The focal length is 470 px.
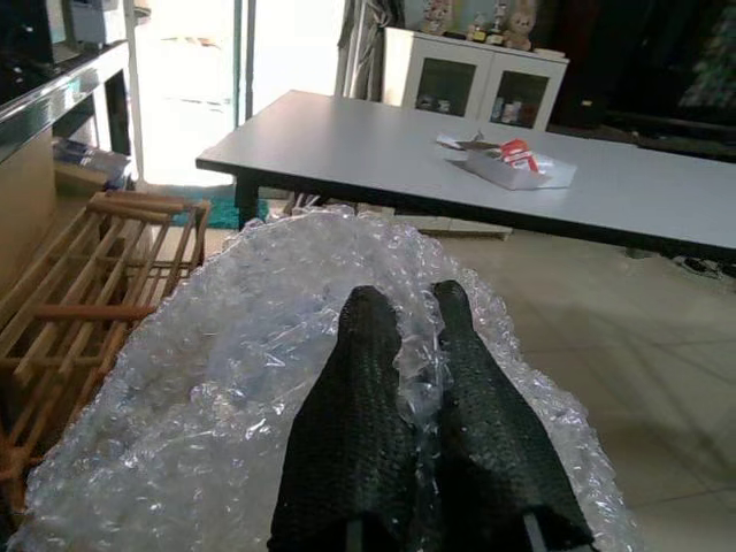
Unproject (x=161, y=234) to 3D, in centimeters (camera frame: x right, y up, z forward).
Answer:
(-39.9, 7.4, 90.0)

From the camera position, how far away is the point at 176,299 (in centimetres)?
14.4

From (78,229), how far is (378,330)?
0.962 meters

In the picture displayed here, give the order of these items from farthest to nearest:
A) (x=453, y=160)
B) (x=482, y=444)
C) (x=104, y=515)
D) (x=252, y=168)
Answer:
(x=453, y=160) > (x=252, y=168) > (x=104, y=515) > (x=482, y=444)

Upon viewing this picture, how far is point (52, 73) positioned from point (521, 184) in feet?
2.884

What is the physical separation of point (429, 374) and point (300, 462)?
0.023m

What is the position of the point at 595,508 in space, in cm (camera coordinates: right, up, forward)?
(4.5, -4.6, 9.0)

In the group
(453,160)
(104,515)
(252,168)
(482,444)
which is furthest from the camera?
(453,160)

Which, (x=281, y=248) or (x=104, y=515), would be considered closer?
(x=104, y=515)

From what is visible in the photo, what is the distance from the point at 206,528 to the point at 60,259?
2.712 feet

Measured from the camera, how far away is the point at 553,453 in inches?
2.46

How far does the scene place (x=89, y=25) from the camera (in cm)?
119.8

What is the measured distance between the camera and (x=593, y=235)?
591mm

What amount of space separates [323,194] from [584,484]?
1.703ft

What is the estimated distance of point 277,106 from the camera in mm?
927

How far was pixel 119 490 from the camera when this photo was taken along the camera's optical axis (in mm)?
101

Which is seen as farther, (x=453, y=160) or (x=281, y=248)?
(x=453, y=160)

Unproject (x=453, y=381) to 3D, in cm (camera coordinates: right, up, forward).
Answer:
(1.3, -1.6, 6.8)

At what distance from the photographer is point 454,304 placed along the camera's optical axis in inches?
3.50

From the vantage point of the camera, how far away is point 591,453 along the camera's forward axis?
107 millimetres

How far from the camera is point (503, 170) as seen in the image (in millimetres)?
667

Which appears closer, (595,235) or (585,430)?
(585,430)

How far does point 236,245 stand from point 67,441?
7.1cm
